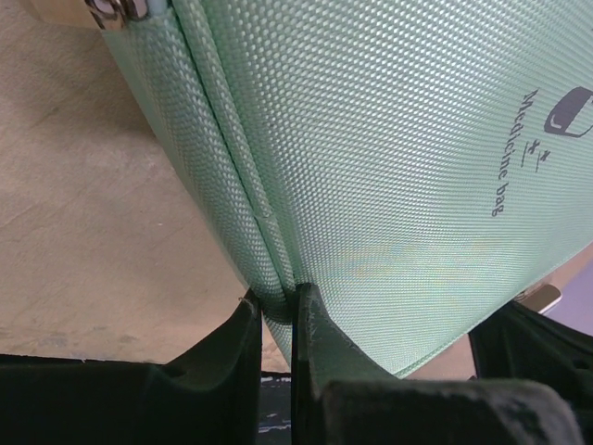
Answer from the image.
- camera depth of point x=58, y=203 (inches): 6.4
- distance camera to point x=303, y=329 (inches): 3.9
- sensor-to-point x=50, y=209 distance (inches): 6.4
